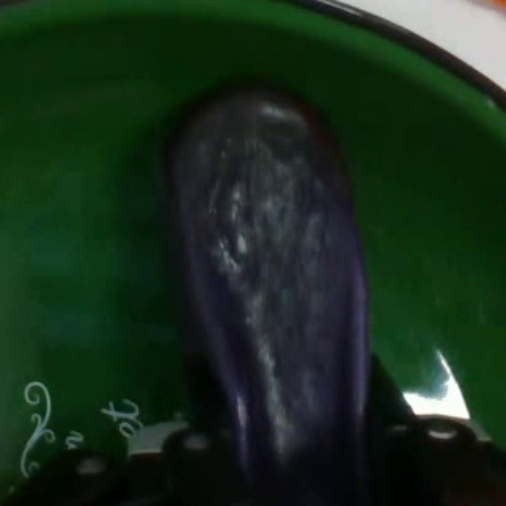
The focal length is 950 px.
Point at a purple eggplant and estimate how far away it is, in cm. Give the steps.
Location: (280, 316)
Edges: (189, 336), (369, 314)
Apparent size = √((369 - 189)² + (336 - 314)²) = 181 px
Physical size ≈ 3.3 cm
Depth = focal length × physical size / apparent size = 950 × 3.3 / 181 = 17.3 cm
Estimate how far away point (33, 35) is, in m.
0.20
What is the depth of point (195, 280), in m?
0.17
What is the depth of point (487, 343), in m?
0.22
